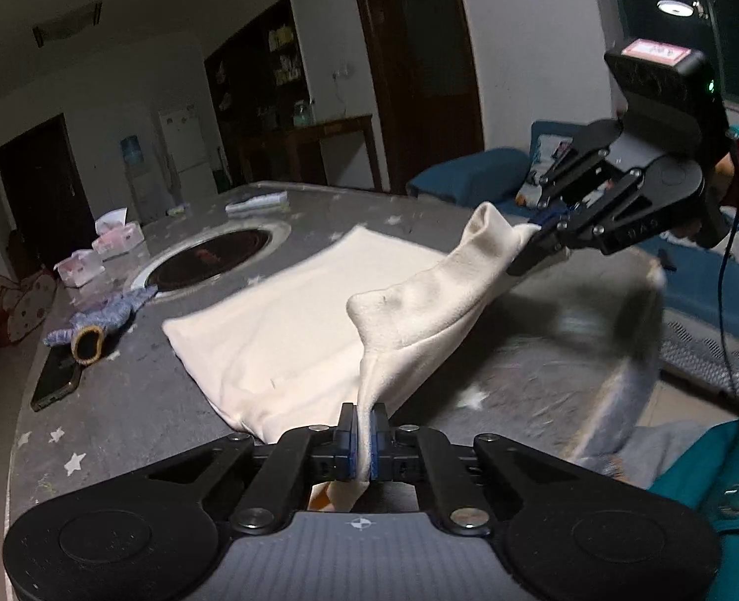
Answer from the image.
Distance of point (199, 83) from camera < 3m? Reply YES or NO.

NO.

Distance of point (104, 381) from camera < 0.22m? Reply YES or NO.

NO.

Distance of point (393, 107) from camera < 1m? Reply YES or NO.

NO.

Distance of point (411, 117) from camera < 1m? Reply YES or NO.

NO.

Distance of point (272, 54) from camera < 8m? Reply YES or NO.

YES.

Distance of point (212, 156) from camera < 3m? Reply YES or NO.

NO.

